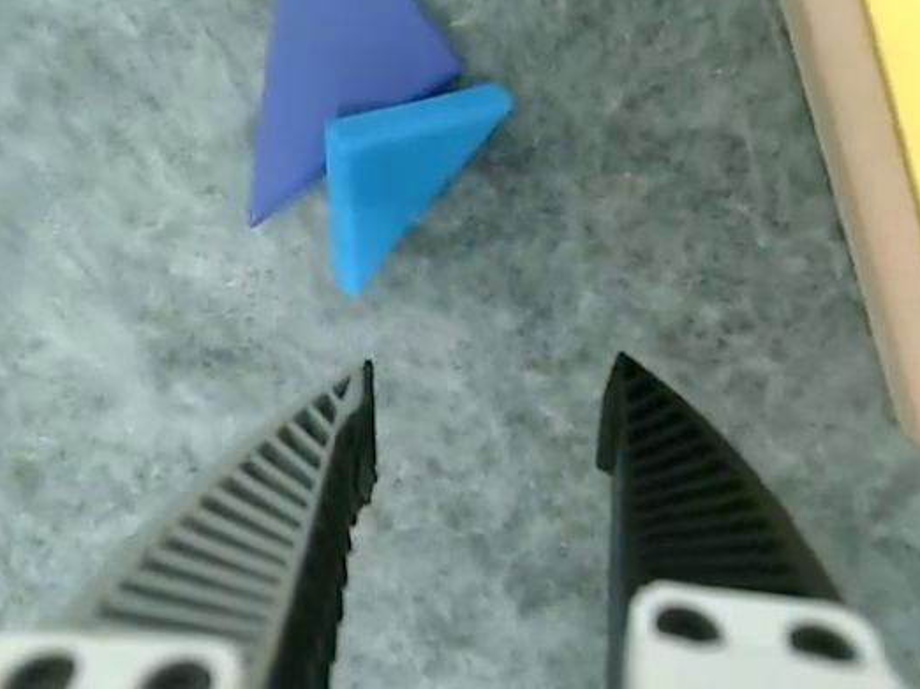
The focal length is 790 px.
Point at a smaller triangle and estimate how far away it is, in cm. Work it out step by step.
Position in the image: (395, 155)
Edge pixels: (340, 119), (435, 198)
Apparent size = √((435 − 340)² + (198 − 119)²) = 124 px
Physical size ≈ 2.3 cm
Depth = focal length × physical size / apparent size = 790 × 2.3 / 124 = 14.7 cm
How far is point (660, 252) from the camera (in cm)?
15.7
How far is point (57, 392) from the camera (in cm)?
16.1
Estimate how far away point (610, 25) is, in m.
0.151
